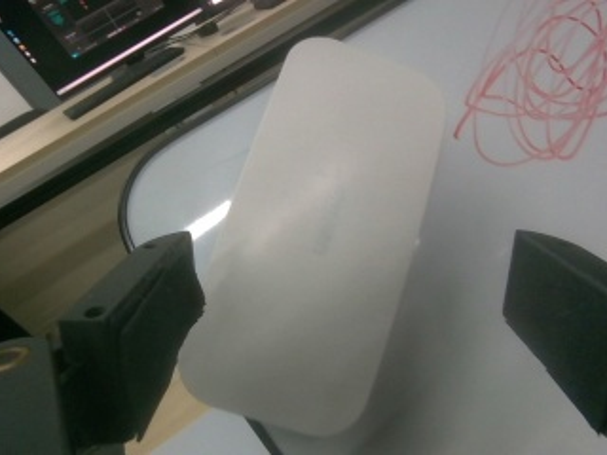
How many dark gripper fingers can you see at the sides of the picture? There are two dark gripper fingers.
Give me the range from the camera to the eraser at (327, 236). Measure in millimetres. Around 145mm
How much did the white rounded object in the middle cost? I can't tell its price from the photo.
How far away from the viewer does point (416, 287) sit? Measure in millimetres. Around 162mm
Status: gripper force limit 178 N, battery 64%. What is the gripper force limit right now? 178 N
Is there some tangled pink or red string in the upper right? Yes, there is a tangle of pinkish-red string there.
